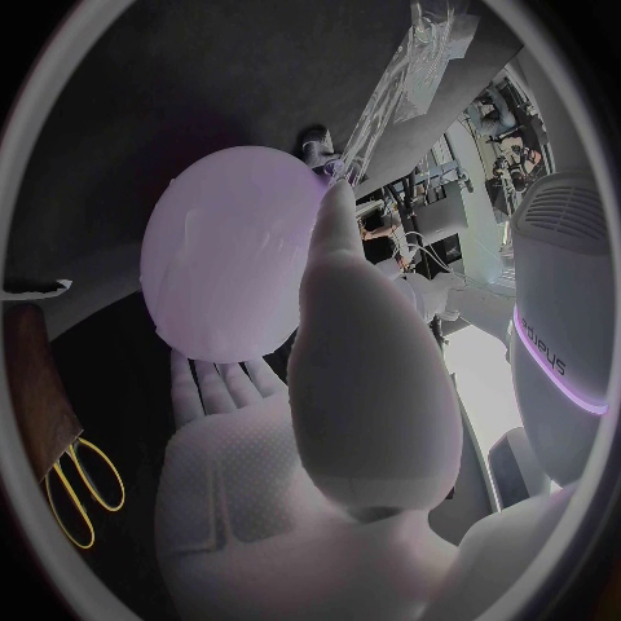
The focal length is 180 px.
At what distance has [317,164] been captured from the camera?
189mm

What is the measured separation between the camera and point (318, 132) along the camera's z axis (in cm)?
14.3

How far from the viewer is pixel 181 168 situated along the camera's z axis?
0.336 ft

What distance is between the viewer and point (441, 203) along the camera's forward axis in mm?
1049

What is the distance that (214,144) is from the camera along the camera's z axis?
0.337 feet

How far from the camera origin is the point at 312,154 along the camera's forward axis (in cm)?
16.5

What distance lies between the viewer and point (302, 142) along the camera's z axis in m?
0.158

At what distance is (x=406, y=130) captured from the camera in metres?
0.202

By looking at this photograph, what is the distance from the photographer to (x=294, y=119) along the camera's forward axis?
0.121 metres
